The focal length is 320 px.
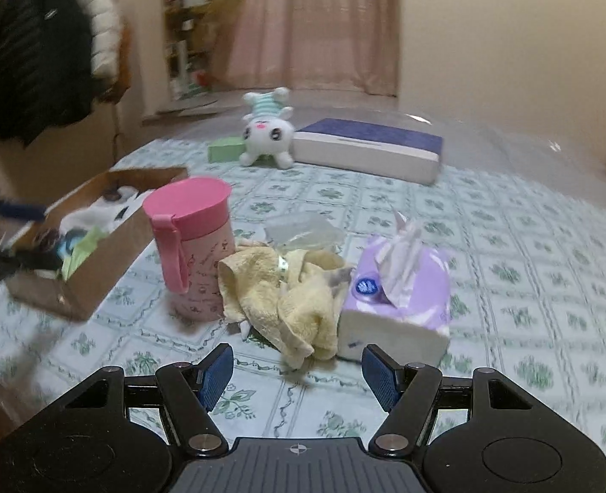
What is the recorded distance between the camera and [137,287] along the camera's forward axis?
1.253 feet

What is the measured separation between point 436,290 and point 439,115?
4.396 ft

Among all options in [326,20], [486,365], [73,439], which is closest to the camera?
[73,439]

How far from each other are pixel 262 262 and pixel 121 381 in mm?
244

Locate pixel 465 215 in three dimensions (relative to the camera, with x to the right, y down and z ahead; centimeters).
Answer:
(29.8, -6.2, 52.9)

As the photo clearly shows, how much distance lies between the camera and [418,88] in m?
1.28

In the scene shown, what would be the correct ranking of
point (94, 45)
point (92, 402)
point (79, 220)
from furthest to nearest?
point (94, 45), point (79, 220), point (92, 402)

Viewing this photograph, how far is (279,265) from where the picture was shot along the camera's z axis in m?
0.32

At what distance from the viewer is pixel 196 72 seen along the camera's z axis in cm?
204.9

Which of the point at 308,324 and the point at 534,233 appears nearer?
the point at 308,324

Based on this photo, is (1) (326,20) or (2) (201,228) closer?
(2) (201,228)

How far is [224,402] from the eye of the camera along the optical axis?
25.3 centimetres

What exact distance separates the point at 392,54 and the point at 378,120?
1021 millimetres

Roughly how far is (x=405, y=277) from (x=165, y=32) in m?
2.23

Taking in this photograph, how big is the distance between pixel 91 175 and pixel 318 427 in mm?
1917

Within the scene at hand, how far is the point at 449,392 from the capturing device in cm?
8.3

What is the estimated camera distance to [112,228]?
47.1cm

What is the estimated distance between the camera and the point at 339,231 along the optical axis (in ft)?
1.59

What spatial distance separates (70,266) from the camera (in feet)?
1.08

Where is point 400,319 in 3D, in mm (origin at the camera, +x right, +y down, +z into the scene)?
(79, 59, 245)

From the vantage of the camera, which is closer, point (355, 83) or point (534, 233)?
point (534, 233)

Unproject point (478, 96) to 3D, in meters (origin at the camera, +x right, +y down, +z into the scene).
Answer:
(0.810, -0.715, 1.199)

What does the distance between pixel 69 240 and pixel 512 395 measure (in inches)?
22.75
